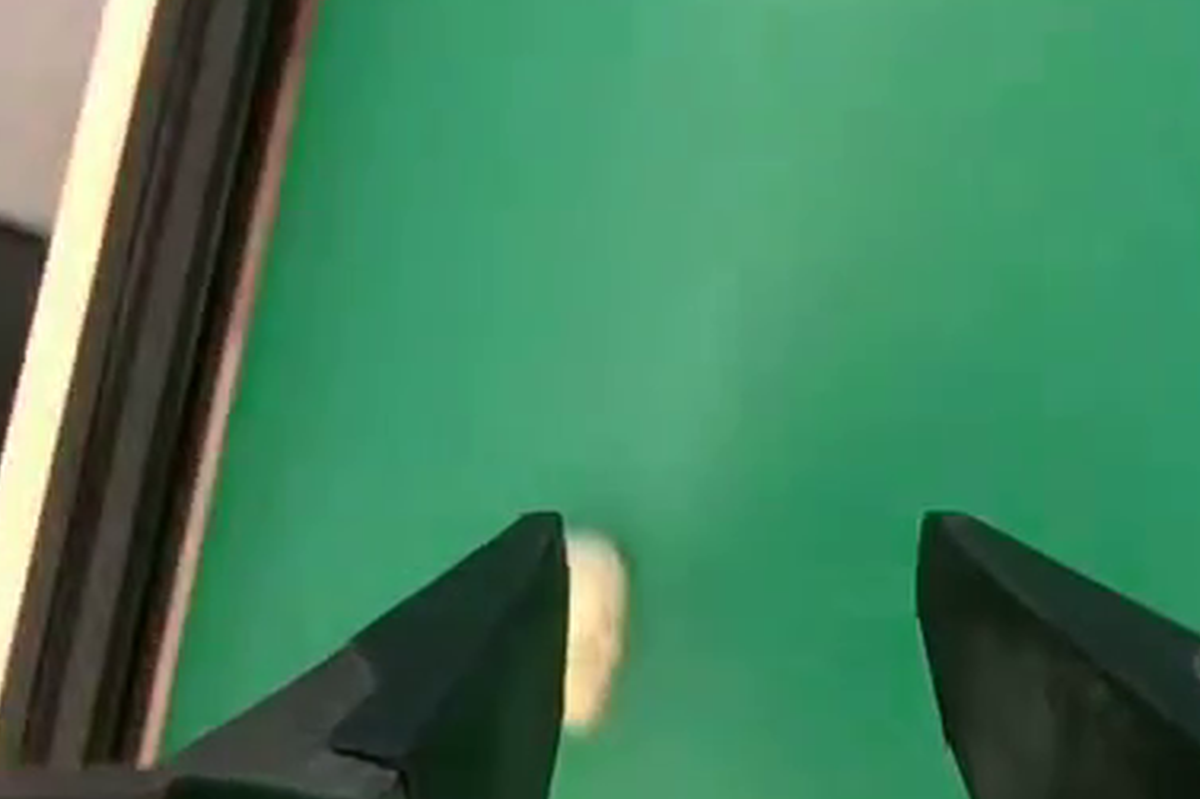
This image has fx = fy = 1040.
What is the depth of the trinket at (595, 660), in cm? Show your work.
True span ≈ 3.7 cm
Edges: (594, 731), (599, 533)
Apparent span = √((599 − 594)² + (731 − 533)²) = 198 px
Depth = focal length × true span ÷ apparent span = 1040 × 3.7 ÷ 198 = 19.4 cm
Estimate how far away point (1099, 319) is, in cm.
18.9
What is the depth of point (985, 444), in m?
0.189
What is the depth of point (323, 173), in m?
0.220
